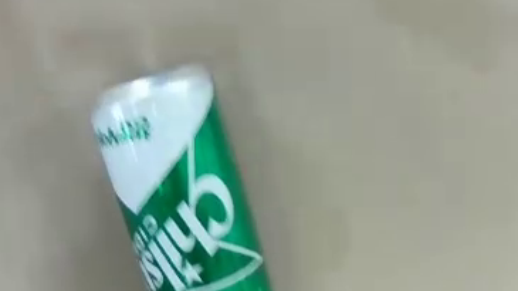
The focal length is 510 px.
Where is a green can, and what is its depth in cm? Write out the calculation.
Location: (189, 229)
Opposite edges: (135, 249), (250, 215)
Size in pixels = sqrt((250 - 135)^2 + (249 - 215)^2) = 120 px
Actual size ≈ 4.9 cm
Depth = focal length * actual size / size in pixels = 510 * 4.9 / 120 = 20.8 cm
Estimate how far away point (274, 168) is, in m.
0.25
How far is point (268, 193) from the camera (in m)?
0.25
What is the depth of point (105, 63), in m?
0.23
